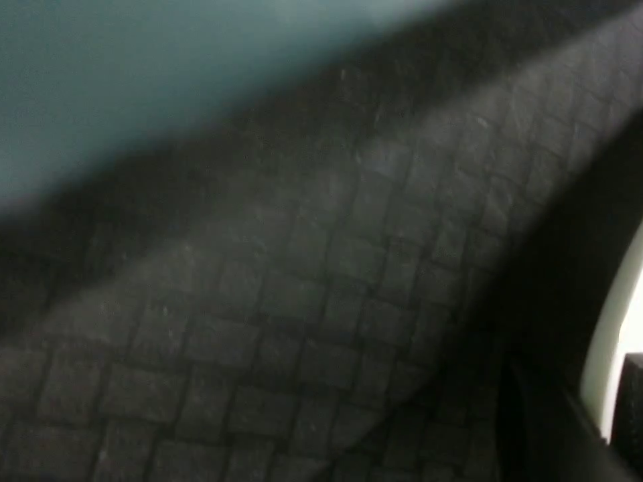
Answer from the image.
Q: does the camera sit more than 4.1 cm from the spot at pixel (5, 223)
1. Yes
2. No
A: 1. Yes
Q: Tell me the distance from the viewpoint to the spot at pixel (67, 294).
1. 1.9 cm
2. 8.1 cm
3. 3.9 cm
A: 2. 8.1 cm
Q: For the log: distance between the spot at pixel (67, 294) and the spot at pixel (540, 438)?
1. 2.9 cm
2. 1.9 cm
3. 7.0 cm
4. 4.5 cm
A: 3. 7.0 cm
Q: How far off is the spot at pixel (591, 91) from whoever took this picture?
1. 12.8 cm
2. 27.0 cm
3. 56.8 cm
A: 1. 12.8 cm
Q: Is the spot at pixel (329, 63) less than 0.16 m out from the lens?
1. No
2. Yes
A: 2. Yes
